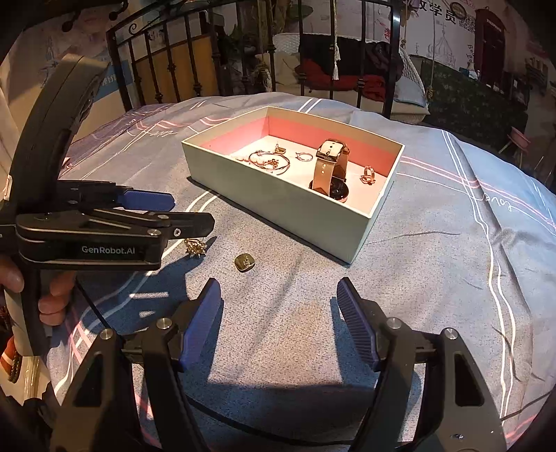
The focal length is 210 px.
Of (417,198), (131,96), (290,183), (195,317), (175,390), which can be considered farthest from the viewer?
(131,96)

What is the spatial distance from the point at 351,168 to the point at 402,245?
0.123 metres

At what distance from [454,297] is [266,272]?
0.149 meters

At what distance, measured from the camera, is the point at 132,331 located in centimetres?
10.8

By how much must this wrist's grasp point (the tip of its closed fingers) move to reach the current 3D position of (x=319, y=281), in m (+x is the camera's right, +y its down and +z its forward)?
(0.028, 0.002, 0.011)

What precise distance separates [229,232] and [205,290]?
79 millimetres

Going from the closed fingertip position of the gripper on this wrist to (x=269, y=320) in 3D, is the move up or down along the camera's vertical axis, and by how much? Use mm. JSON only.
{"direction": "down", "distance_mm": 21}

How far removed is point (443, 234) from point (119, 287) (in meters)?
0.285

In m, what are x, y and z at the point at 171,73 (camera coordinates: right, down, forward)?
(-0.464, -0.665, 0.684)

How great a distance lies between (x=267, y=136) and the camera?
0.306 m

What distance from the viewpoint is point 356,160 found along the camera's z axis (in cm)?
24.5

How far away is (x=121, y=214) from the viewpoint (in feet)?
0.298

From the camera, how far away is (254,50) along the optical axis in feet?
5.151

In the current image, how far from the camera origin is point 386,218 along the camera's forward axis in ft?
0.590

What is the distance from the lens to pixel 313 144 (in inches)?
10.68

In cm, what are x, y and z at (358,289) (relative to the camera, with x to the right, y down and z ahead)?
(5.5, 4.3, 13.3)

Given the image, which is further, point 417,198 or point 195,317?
point 417,198

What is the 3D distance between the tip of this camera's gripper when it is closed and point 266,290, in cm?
1.3

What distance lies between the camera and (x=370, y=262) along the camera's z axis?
0.149 meters

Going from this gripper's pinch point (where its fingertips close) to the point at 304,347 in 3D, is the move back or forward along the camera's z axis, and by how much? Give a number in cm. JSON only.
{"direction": "back", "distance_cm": 2.1}

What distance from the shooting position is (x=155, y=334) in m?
0.062

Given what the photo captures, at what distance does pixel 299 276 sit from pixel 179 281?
86 mm

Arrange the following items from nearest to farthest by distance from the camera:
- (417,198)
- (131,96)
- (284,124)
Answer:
(417,198) → (284,124) → (131,96)

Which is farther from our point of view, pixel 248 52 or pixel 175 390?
pixel 248 52

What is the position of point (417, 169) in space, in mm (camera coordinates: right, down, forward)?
(190, -75, 238)

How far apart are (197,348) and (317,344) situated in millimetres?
69

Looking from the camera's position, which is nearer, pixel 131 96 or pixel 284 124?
pixel 284 124
